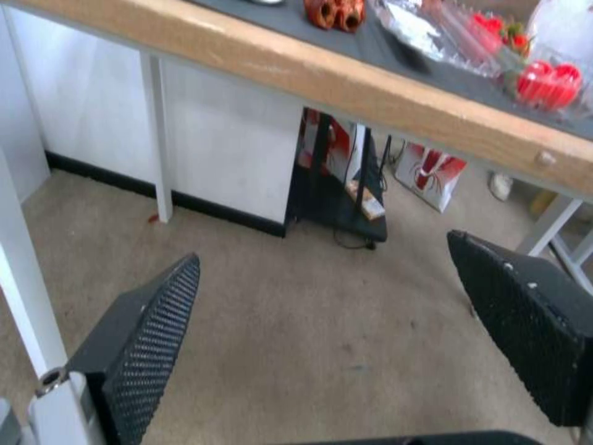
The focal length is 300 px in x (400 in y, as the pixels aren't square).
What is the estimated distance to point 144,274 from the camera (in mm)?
932

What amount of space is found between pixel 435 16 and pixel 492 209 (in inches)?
64.66

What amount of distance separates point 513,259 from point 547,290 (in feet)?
0.045

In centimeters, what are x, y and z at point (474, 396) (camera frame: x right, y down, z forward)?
(55.4, 39.3, 93.6)

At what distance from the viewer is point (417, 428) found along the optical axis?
33.06 inches

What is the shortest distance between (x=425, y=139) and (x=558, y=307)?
0.185 m

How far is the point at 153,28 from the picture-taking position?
8.58 inches

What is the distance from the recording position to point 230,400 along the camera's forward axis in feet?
2.512

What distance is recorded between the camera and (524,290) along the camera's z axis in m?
0.078

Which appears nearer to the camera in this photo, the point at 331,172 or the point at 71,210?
the point at 71,210

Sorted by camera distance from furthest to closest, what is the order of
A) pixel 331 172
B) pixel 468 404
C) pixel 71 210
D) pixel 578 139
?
pixel 331 172, pixel 71 210, pixel 468 404, pixel 578 139

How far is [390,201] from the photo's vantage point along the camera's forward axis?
149.4 cm

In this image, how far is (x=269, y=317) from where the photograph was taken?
0.940 metres

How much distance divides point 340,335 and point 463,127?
80.1 centimetres

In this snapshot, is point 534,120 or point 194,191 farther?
point 194,191

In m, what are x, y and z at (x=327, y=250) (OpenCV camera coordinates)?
(0.120, 0.062, 1.183)

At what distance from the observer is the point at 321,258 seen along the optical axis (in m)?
1.147

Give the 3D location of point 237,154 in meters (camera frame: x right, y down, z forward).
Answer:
(-0.202, -0.190, 1.012)

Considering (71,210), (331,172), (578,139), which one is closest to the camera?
(578,139)

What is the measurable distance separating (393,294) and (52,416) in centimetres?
115.0

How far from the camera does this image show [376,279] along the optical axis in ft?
3.765

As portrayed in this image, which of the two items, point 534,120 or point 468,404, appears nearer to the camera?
point 534,120

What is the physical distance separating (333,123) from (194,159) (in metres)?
0.516
